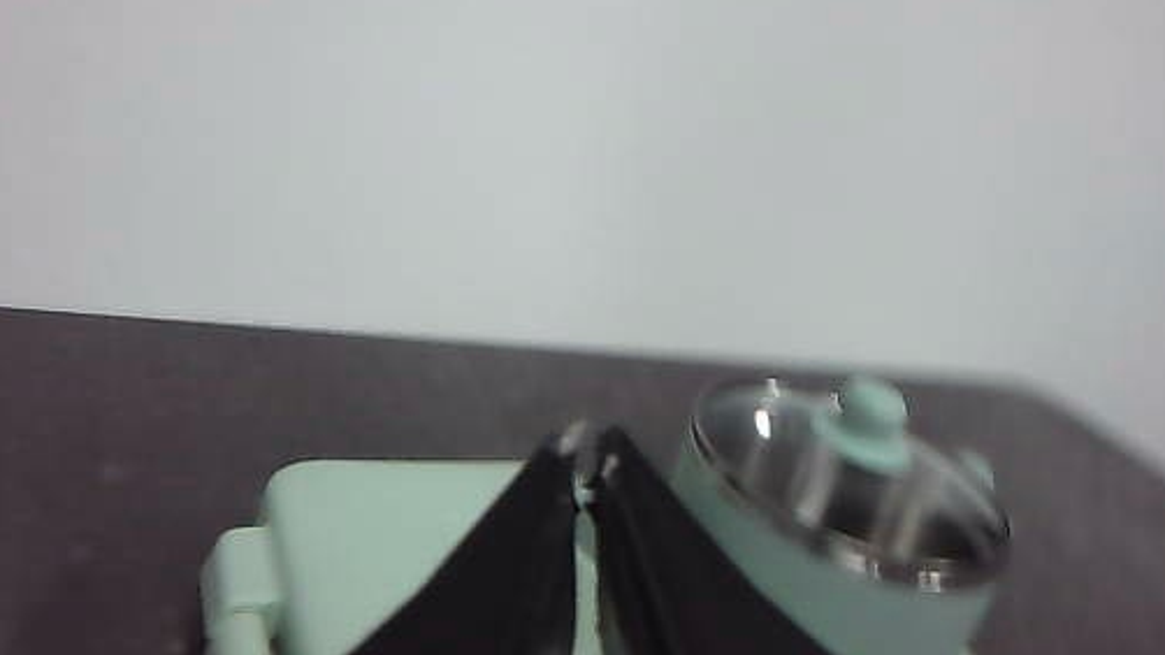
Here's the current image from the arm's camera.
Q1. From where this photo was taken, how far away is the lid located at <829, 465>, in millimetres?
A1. Somewhere near 502 millimetres.

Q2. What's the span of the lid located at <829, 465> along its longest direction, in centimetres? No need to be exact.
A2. I'd put the lid located at <829, 465> at 15 centimetres.

